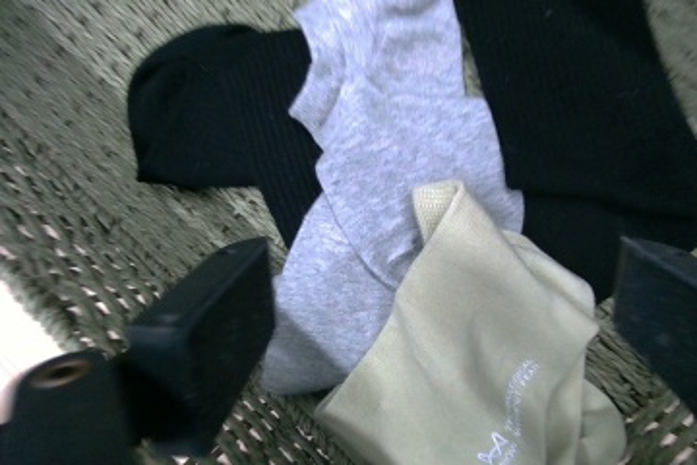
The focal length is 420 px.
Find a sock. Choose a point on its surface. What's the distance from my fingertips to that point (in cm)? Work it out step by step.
Where the fingertips would meet: at (441, 256), depth ≈ 11.2 cm
Sock: at (603, 152), depth ≈ 17.1 cm
Forward = object depth - fingertip depth = 17.1 - 11.2 = 5.9 cm
Right of the fingertips ≈ 7.1 cm
Down from the fingertips ≈ -3.9 cm
Straight-line distance = √(forward² + right² + down²) = √(5.9² + 7.1² + (-3.9)²) = 10.0 cm
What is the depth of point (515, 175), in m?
0.171
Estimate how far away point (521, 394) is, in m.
0.154
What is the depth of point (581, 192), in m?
0.170
